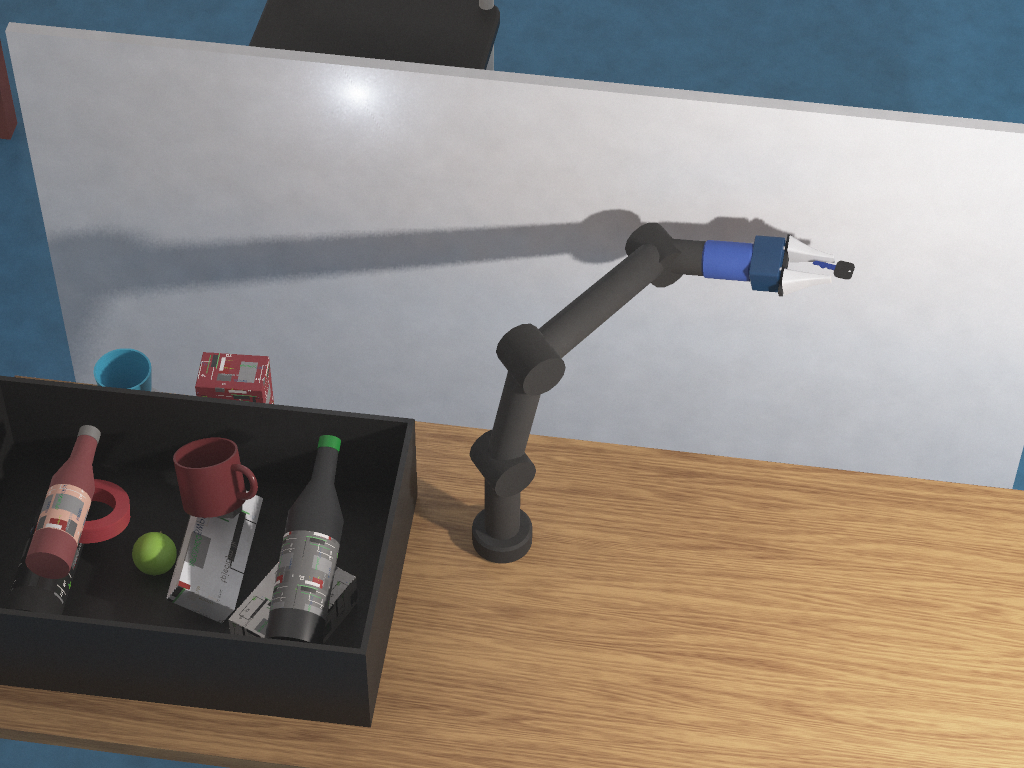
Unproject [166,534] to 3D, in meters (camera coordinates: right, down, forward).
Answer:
(-0.492, 0.214, 3.340)

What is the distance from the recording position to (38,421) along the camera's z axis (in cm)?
336.8

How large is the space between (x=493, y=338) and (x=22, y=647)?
95.3 centimetres

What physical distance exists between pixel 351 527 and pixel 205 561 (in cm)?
23.1

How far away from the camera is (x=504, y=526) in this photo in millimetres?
3275

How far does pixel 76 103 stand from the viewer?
3.44 m

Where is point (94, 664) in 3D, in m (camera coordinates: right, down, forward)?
(-0.552, 0.371, 3.105)

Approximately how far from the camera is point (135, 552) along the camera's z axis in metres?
3.26

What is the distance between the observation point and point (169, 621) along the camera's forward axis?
10.633ft

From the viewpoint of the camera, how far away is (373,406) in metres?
3.86

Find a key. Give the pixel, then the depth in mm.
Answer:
[838, 268], 3306 mm

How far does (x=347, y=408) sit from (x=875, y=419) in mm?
861

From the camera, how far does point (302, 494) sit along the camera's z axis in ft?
10.40

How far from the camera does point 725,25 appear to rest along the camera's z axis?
16.709 feet

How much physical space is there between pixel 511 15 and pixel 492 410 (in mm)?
1541

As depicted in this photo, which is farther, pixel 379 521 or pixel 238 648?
pixel 379 521

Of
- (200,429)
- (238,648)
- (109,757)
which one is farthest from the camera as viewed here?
(109,757)

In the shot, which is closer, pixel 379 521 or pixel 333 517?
pixel 333 517
